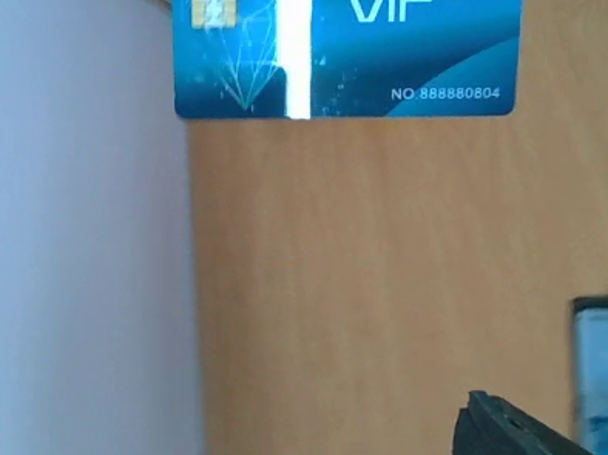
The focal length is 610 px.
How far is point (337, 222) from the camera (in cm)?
61.6
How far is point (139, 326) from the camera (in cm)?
66.4
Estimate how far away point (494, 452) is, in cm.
8.1
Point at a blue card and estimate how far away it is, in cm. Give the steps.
Position in the image: (392, 25)
Edges: (174, 6), (522, 1)
Apparent size = √((522 − 174)² + (6 − 1)²) = 348 px
Actual size ≈ 8.3 cm
Distance = focal length × actual size / apparent size = 610 × 8.3 / 348 = 14.5 cm
